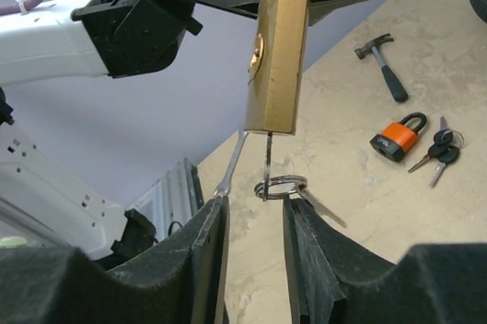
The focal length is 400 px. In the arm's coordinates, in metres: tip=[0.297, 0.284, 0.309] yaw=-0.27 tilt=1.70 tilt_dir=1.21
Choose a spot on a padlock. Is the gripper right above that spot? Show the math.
Padlock: pixel (394, 140)
Going straight down, the gripper lands: below the image
Offset right in the image ≈ 0.020 m
Offset up in the image ≈ 0.285 m
Image right, in the arm's axes = (cos(yaw), sin(yaw)) = (cos(-0.27), sin(-0.27)) = (0.964, -0.267)
Image up, in the arm's axes = (-sin(yaw), cos(yaw)) = (0.267, 0.964)
Move = offset right · image right + offset up · image up = 0.020 · (0.964, -0.267) + 0.285 · (0.267, 0.964) = (0.095, 0.269) m
New position = tip + move = (0.297, 0.284) + (0.095, 0.269) = (0.392, 0.553) m
Length of the move = √(0.095² + 0.269²) = 0.285 m
Lined up (within 0.02 m)? 0.285 ≥ 0.02, so no
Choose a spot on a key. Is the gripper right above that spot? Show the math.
Key: pixel (448, 156)
Going straight down, the gripper lands: below the image
Offset right in the image ≈ 0.064 m
Offset up in the image ≈ 0.239 m
Image right, in the arm's axes = (cos(yaw), sin(yaw)) = (cos(-0.27), sin(-0.27)) = (0.964, -0.267)
Image up, in the arm's axes = (-sin(yaw), cos(yaw)) = (0.267, 0.964)
Move = offset right · image right + offset up · image up = 0.064 · (0.964, -0.267) + 0.239 · (0.267, 0.964) = (0.126, 0.213) m
New position = tip + move = (0.297, 0.284) + (0.126, 0.213) = (0.423, 0.497) m
Length of the move = √(0.126² + 0.213²) = 0.247 m
Lined up (within 0.02 m)? 0.247 ≥ 0.02, so no
